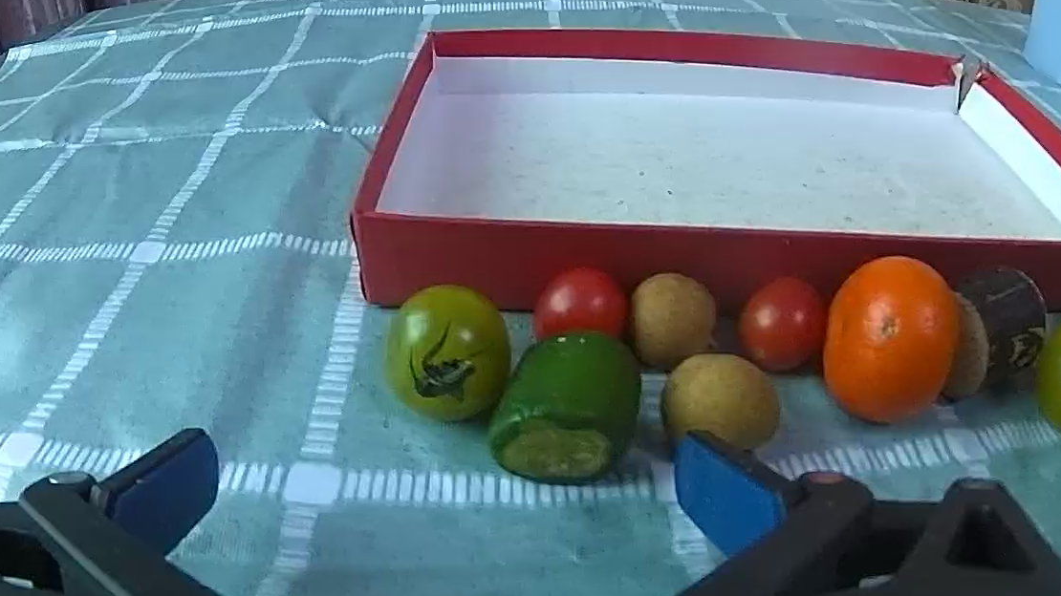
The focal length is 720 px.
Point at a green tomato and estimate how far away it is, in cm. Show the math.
Location: (446, 341)
Endpoints: (447, 286), (447, 420)
Size in the image = 420 - 286 = 134 px
True size ≈ 3.4 cm
Depth = focal length * true size / size in the image = 720 * 3.4 / 134 = 18.3 cm
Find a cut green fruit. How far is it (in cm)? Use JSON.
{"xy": [563, 423], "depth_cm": 15.3}
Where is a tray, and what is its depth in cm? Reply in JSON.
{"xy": [727, 159], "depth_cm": 29.8}
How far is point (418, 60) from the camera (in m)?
0.33
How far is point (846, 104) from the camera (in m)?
0.34
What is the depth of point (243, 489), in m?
0.17
